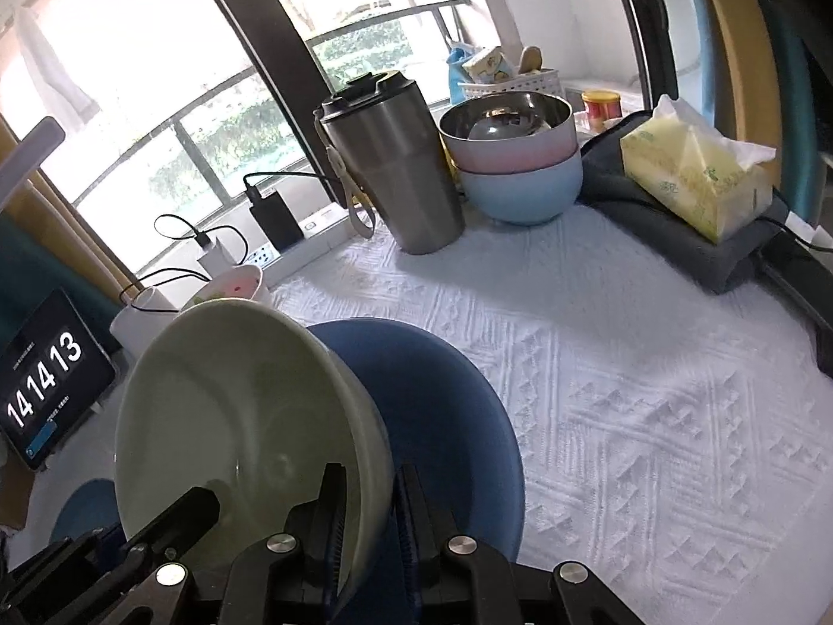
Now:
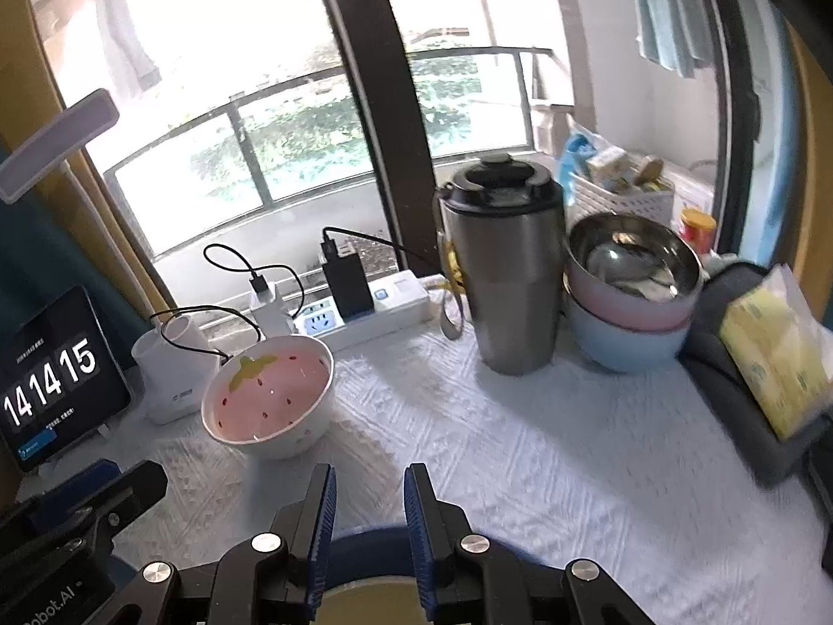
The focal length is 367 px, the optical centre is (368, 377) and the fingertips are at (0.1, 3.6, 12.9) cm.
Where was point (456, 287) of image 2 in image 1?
[362, 197]
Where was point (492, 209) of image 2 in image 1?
[352, 107]
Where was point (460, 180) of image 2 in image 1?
[331, 100]
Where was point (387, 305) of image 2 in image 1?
[314, 231]
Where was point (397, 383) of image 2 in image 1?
[329, 287]
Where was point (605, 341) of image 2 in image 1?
[497, 195]
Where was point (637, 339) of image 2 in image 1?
[522, 181]
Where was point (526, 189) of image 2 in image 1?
[377, 86]
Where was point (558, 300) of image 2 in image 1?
[450, 180]
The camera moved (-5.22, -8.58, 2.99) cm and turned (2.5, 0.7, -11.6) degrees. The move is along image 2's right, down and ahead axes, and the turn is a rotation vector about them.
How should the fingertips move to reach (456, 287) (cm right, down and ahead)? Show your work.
In image 1: (362, 197)
Lens distortion: too large to triangulate
Estimated depth ≈ 28.8 cm
Right of the camera ≈ 7.2 cm
Down from the camera ≈ -7.4 cm
Offset = (right, down, depth) - fingertips = (7.2, -7.4, 28.8) - (0.1, 3.6, 12.9) = (7.1, -11.0, 15.9) cm
Is that point where the fingertips would close? no
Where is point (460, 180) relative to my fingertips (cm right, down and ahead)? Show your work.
In image 1: (331, 100)
Lens distortion: too large to triangulate
Estimated depth ≈ 21.8 cm
Right of the camera ≈ 6.3 cm
Down from the camera ≈ -13.4 cm
Offset = (right, down, depth) - fingertips = (6.3, -13.4, 21.8) - (0.1, 3.6, 12.9) = (6.2, -17.0, 8.9) cm
Is that point where the fingertips would close? no
